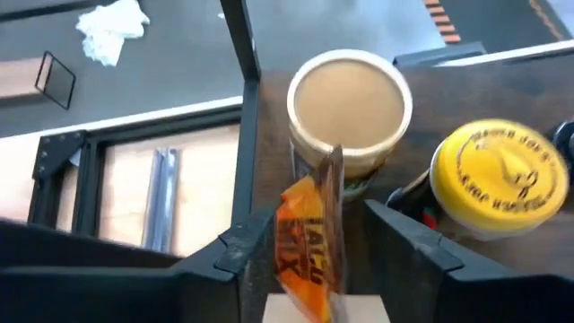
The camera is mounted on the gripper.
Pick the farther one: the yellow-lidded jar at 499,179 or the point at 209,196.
point at 209,196
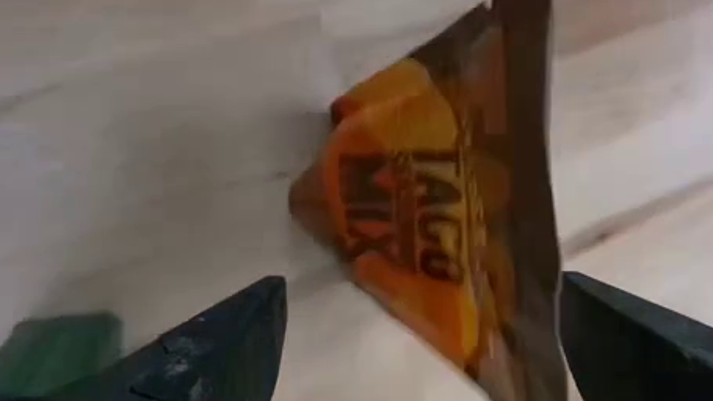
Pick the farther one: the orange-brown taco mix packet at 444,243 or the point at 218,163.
point at 218,163
